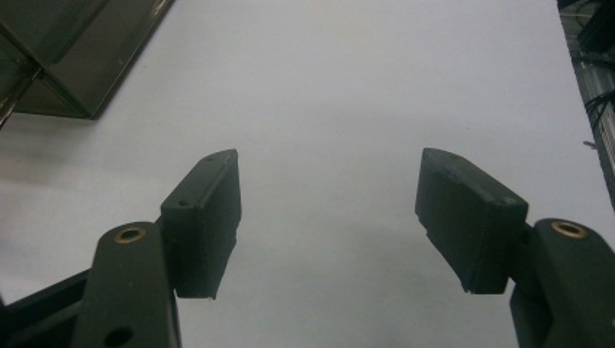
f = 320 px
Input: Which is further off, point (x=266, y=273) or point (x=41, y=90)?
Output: Of the two, point (x=266, y=273) and point (x=41, y=90), the farther is point (x=41, y=90).
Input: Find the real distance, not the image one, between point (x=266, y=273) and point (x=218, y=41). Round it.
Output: The actual distance between point (x=266, y=273) and point (x=218, y=41) is close to 16 cm.
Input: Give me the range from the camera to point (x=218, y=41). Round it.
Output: Point (x=218, y=41) appears at a camera distance of 21 cm.
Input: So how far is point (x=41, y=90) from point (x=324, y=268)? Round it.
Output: The Euclidean distance from point (x=41, y=90) to point (x=324, y=268) measures 17 cm.
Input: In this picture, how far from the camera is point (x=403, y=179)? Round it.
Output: Looking through the camera, point (x=403, y=179) is about 15 cm away.
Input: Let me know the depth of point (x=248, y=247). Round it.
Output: In this image, the depth of point (x=248, y=247) is roughly 13 cm.
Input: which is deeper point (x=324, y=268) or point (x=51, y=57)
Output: Of point (x=324, y=268) and point (x=51, y=57), the more remote from the camera is point (x=51, y=57).
